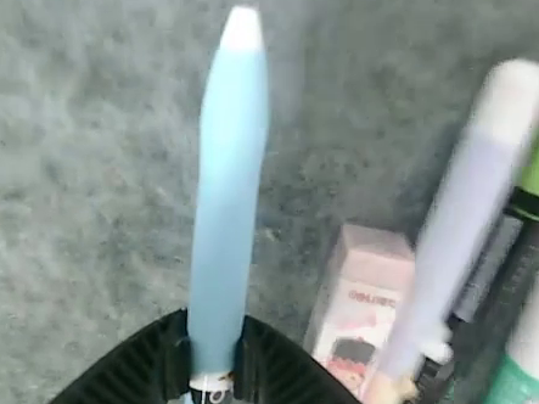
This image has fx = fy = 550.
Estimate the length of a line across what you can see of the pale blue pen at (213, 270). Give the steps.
Real size ≈ 1.2 cm
Edges: (190, 269), (248, 273)
Size in pixels = √((248 - 190)² + (273 - 269)²) = 58 px
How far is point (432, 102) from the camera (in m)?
0.12
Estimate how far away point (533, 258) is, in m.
0.14
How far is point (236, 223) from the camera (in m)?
0.11
